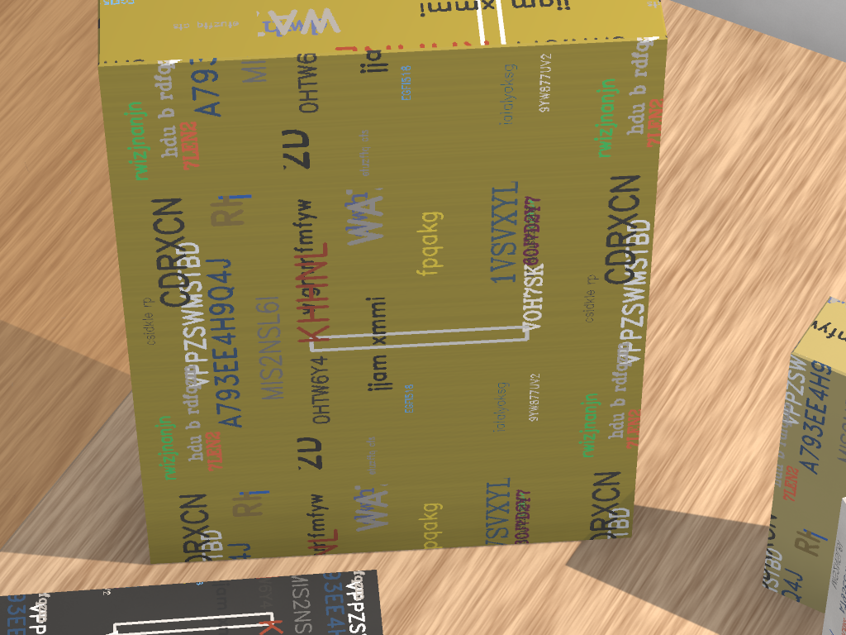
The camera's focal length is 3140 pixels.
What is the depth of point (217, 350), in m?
1.271
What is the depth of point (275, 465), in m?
1.326
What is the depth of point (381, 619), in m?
1.335
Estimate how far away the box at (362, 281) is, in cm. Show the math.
Actual size ≈ 21.1 cm
Endpoints: (121, 281), (649, 281)
Size in pixels = 649 - 121 = 528 px
Distance = focal length × actual size / size in pixels = 3140 × 21.1 / 528 = 125.5 cm
